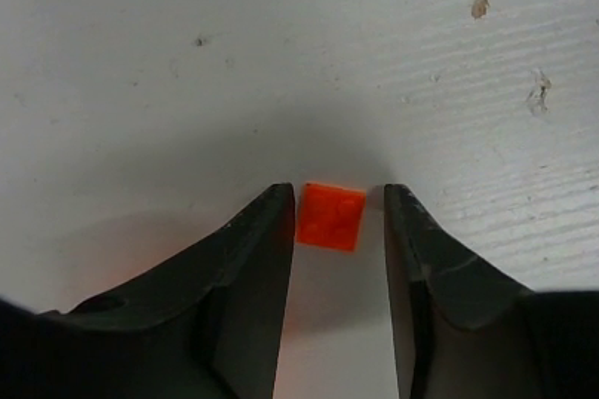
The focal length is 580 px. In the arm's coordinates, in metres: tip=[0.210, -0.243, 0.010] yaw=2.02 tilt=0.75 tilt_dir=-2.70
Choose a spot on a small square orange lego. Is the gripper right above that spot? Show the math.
Small square orange lego: at (331, 209)
Going straight down, the gripper lands at: (347, 192)
Offset right in the picture ≈ -0.004 m
Offset up in the picture ≈ -0.005 m
Picture right, in the arm's axes = (cos(yaw), sin(yaw)) = (cos(2.02), sin(2.02)) = (-0.434, 0.901)
Picture up, in the arm's axes = (-sin(yaw), cos(yaw)) = (-0.901, -0.434)
Move = offset right × picture right + offset up × picture up = -0.004 × (-0.434, 0.901) + (-0.005) × (-0.901, -0.434) = (0.006, -0.001) m
Goal = tip + move = (0.210, -0.243) + (0.006, -0.001) = (0.216, -0.244) m
Distance to move = √(0.006² + (-0.001)²) = 0.006 m
Lined up (within 0.02 m)? 0.006 < 0.02, so yes
